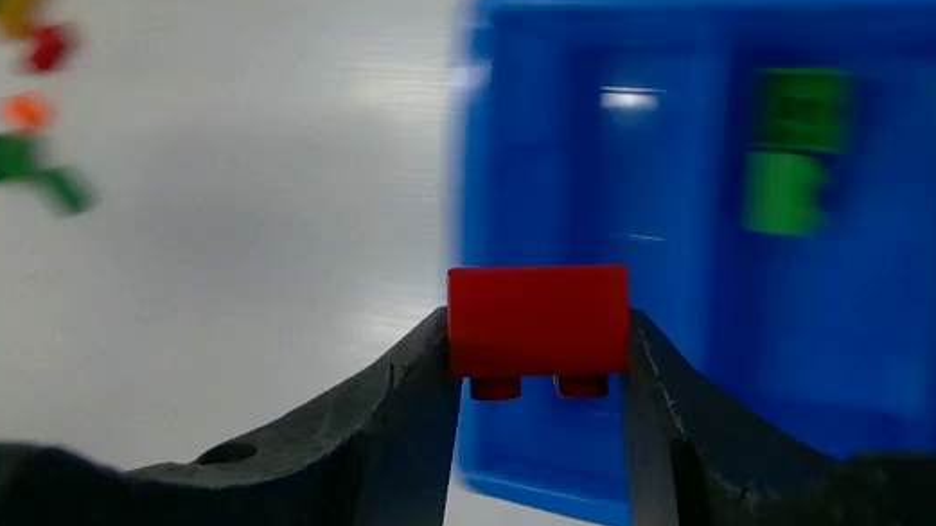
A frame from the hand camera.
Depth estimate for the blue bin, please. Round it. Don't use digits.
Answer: twenty-nine centimetres
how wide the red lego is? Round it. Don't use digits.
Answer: two centimetres
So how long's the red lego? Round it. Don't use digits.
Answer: three centimetres
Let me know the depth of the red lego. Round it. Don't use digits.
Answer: thirteen centimetres
